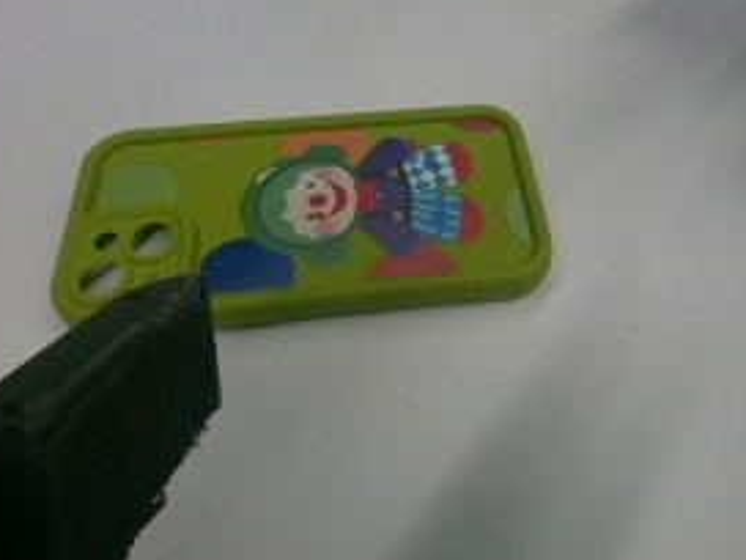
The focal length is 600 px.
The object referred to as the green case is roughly 5.8 in long.
